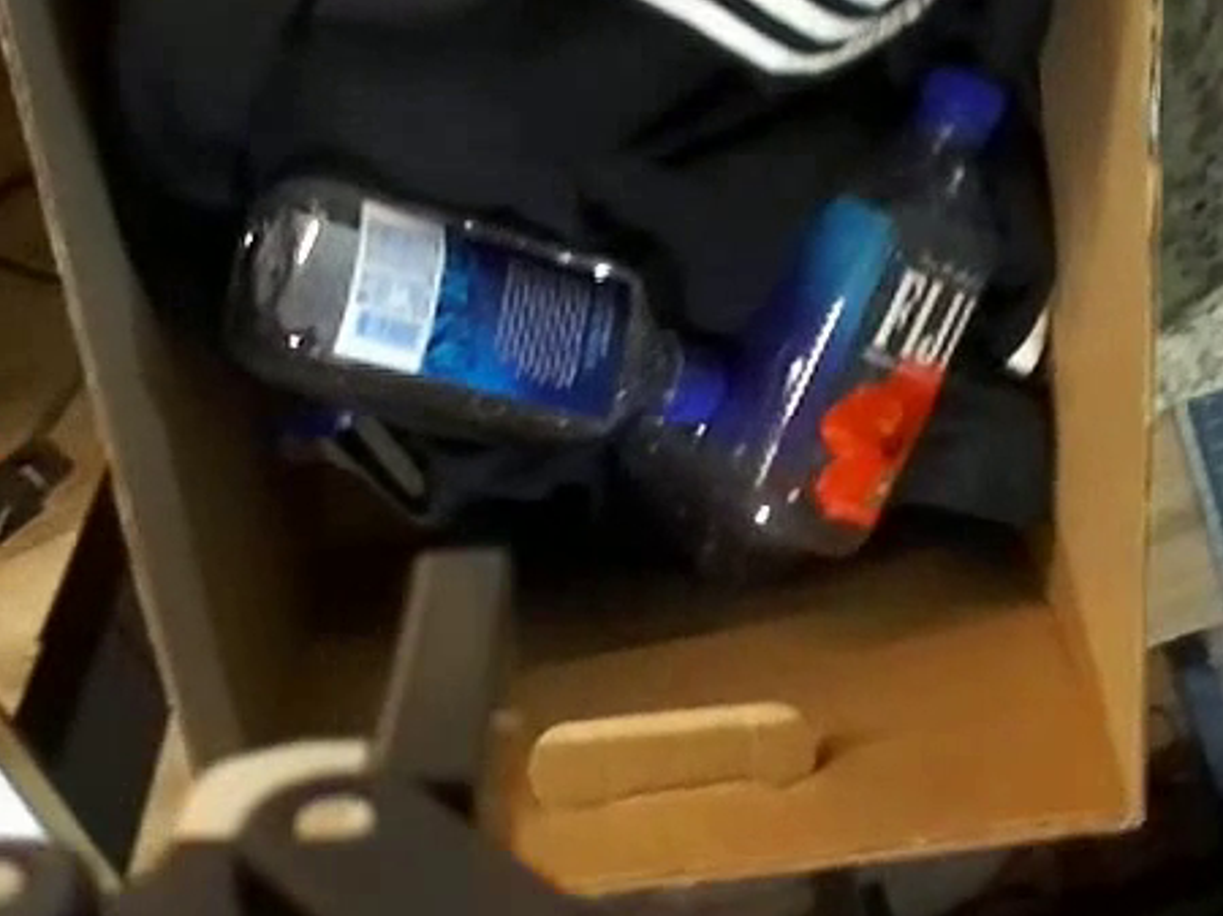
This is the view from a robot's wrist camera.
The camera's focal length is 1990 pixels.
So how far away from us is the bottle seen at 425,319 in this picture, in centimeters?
Somewhere near 63.5 centimeters.

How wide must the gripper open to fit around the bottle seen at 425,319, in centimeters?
Probably around 7.0 centimeters.

